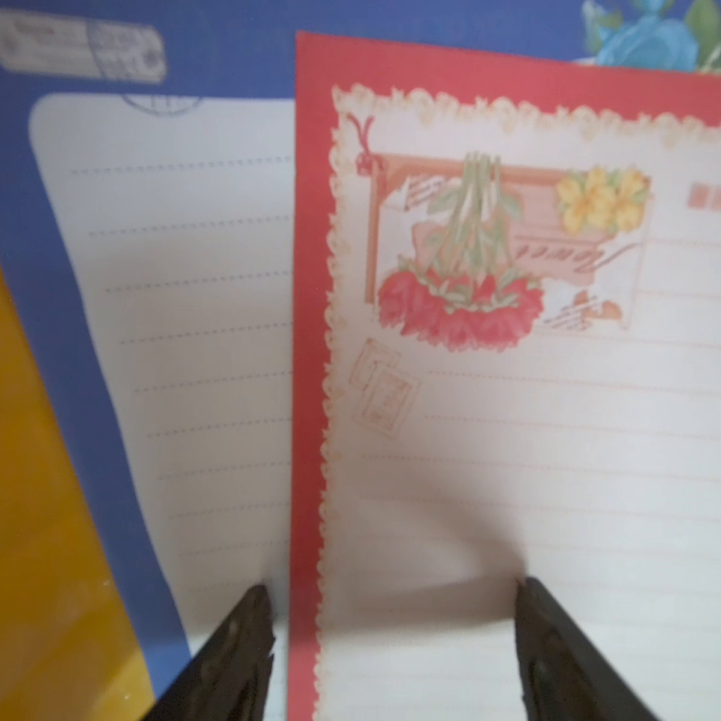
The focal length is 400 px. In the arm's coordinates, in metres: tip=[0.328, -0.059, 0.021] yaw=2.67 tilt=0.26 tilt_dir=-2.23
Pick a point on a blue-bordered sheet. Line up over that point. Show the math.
Blue-bordered sheet: pixel (177, 313)
Spot straight below the gripper: (395, 597)
Gap right in the picture ≈ -0.041 m
Gap up in the picture ≈ 0.063 m
Picture right, in the arm's axes = (cos(yaw), sin(yaw)) = (cos(2.67), sin(2.67)) = (-0.891, 0.454)
Picture up, in the arm's axes = (-sin(yaw), cos(yaw)) = (-0.454, -0.891)
Move = gap right × picture right + gap up × picture up = -0.041 × (-0.891, 0.454) + 0.063 × (-0.454, -0.891) = (0.008, -0.075) m
Target = tip + move = (0.328, -0.059) + (0.008, -0.075) = (0.336, -0.134) m
Length of the move = √(0.008² + (-0.075)²) = 0.075 m
Lined up already (within 0.02 m)? 0.075 ≥ 0.02, so no
